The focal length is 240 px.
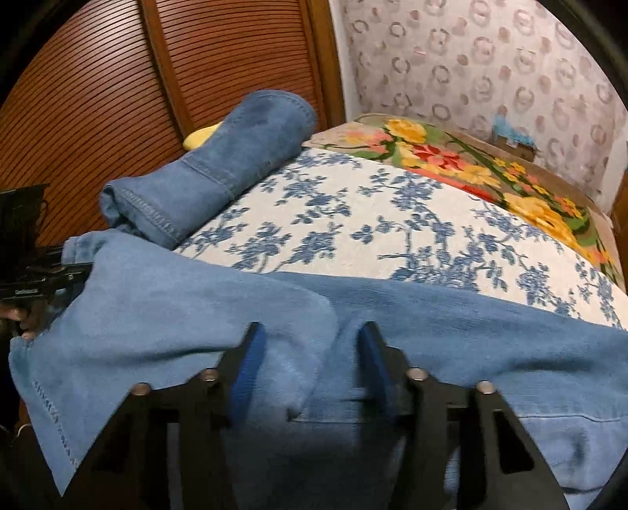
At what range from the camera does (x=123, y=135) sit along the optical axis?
46.7cm

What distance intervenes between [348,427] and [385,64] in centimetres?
220.3

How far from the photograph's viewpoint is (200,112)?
23.87 inches

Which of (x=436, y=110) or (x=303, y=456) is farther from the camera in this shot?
(x=436, y=110)

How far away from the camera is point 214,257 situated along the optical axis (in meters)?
0.181

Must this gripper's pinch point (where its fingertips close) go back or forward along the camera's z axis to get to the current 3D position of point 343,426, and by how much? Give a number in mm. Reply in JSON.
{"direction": "back", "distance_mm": 38}

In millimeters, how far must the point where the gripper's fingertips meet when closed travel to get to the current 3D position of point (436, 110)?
2012

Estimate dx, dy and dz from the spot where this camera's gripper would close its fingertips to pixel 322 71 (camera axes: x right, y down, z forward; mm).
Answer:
(43, -938, 752)

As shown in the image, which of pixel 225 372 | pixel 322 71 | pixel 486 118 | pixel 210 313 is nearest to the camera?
pixel 225 372

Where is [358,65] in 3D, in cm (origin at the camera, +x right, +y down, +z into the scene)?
(38.1, -171.5, 156.4)

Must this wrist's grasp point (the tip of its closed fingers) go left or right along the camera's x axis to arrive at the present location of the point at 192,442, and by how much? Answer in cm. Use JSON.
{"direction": "left", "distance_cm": 3.0}

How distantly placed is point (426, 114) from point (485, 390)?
206.0 cm

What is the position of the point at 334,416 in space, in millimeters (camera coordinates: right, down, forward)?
(10, 62, 95)

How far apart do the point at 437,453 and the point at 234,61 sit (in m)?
0.951

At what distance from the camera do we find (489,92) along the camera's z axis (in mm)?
1051

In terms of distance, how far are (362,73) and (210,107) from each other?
1.670m

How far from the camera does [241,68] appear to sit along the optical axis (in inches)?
24.32

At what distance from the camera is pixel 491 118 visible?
117.0 cm

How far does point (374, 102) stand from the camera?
173.8 cm

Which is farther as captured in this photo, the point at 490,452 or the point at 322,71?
the point at 322,71

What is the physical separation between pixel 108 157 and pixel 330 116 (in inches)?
38.65

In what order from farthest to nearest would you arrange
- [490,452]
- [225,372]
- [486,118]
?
[486,118] > [225,372] > [490,452]

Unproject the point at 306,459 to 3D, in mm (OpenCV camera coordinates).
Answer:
(-2, 79, 85)

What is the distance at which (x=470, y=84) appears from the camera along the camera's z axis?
43.58 inches

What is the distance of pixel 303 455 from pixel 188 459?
63 millimetres

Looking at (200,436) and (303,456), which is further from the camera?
(303,456)

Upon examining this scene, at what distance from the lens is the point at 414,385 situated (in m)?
0.070
